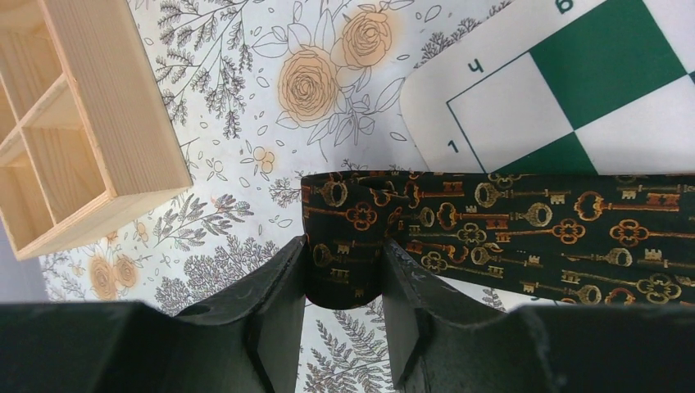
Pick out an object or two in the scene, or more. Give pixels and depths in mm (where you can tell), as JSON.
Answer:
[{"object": "chess mat", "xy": [492, 98], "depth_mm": 150}, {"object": "key-patterned tie", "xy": [508, 221]}]

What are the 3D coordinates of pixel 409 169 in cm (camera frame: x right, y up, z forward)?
(3.0, 1.5, 17.3)

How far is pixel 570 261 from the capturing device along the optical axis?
0.14 metres

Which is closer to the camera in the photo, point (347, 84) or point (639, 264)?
point (639, 264)

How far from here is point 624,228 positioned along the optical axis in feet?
0.43

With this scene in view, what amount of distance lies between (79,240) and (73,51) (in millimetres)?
155

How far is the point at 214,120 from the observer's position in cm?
22.8

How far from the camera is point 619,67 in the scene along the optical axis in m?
0.13

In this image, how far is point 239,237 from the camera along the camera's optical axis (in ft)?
0.77

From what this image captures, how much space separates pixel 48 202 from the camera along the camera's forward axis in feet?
0.77

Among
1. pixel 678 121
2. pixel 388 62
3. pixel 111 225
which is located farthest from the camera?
pixel 111 225

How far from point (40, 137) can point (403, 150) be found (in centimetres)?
25.2

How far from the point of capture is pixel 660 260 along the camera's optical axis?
126 mm

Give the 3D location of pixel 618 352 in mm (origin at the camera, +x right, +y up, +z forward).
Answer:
(24, -13, 31)

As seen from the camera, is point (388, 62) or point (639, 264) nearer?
point (639, 264)

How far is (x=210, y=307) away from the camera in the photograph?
74mm

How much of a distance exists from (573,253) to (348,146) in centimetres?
11.3

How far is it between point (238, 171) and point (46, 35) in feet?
0.61
